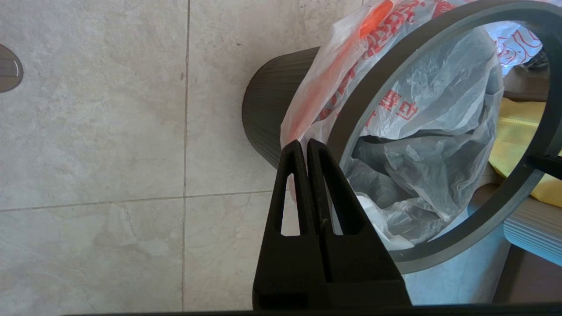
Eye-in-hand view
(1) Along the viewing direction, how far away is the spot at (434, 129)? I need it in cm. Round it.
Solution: 33 centimeters
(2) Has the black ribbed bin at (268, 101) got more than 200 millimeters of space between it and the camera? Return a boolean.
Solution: true
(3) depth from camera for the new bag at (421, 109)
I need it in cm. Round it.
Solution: 31 centimeters
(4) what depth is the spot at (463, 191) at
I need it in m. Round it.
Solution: 0.33 meters
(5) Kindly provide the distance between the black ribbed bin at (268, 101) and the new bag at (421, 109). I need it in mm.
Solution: 188 millimeters
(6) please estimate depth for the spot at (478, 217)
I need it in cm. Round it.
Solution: 30 centimeters
